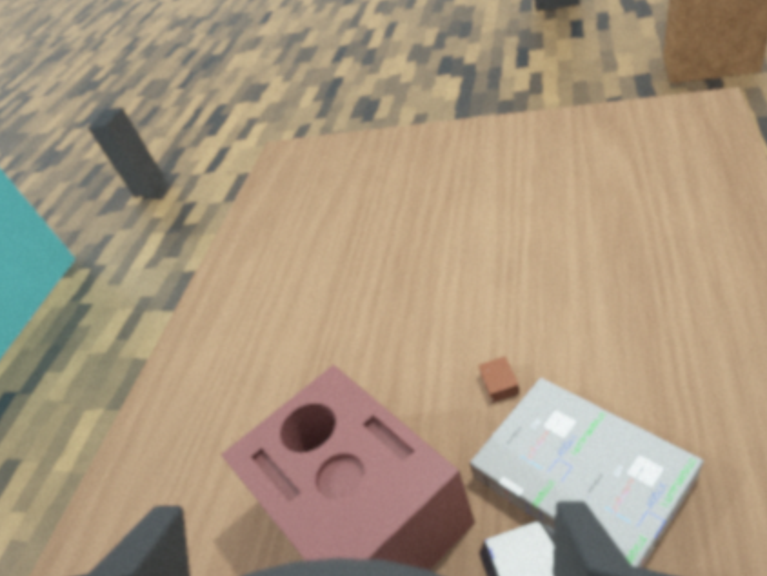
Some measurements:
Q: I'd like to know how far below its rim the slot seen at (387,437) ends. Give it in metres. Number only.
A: 0.006
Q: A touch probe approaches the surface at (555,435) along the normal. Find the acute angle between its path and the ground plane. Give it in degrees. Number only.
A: 90
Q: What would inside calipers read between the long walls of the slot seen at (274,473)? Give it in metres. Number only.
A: 0.008
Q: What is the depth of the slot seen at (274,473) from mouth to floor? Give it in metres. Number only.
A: 0.005
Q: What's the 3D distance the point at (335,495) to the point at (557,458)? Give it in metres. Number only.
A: 0.127
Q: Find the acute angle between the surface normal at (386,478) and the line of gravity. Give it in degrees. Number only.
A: 0
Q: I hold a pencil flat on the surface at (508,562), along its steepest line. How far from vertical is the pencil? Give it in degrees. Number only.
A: 65
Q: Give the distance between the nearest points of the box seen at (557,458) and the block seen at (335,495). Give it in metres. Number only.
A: 0.020
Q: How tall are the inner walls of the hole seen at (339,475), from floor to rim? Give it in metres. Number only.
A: 0.005
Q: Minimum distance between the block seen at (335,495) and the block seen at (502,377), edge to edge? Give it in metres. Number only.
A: 0.067
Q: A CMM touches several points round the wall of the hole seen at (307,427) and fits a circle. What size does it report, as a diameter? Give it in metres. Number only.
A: 0.033
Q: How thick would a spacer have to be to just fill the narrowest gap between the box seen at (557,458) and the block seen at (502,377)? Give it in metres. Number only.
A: 0.012
